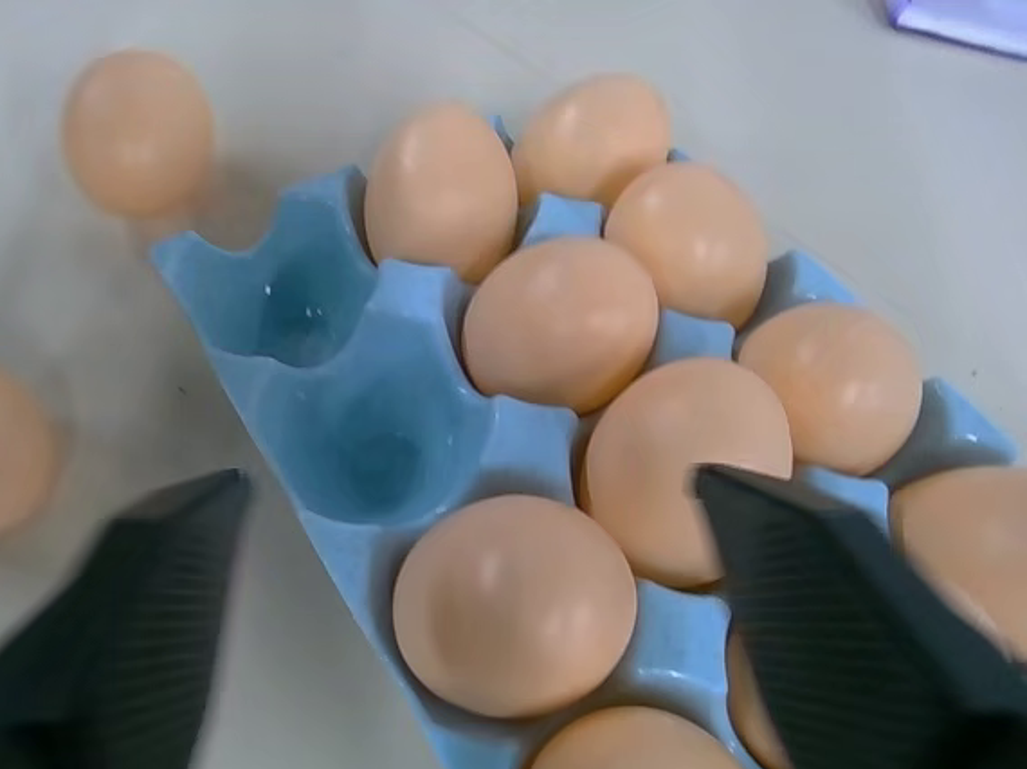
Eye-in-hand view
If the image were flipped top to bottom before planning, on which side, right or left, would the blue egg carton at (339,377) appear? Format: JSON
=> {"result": "left"}
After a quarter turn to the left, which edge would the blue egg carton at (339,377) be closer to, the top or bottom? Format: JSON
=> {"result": "bottom"}
